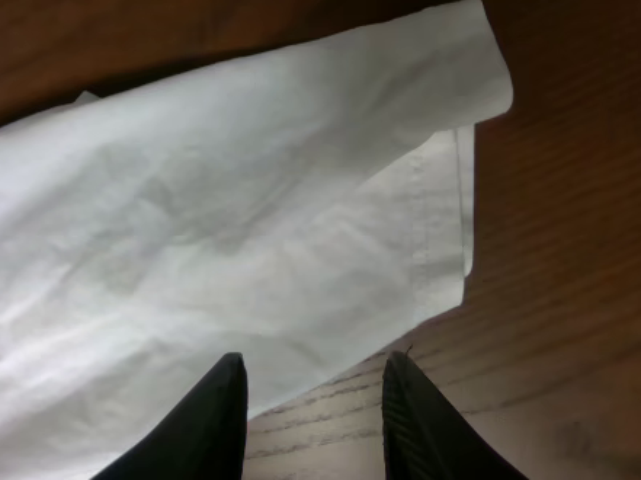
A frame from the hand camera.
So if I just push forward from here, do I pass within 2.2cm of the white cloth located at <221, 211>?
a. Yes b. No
b
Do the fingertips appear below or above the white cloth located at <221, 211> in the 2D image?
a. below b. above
a
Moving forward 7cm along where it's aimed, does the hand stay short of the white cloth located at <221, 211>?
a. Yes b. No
a
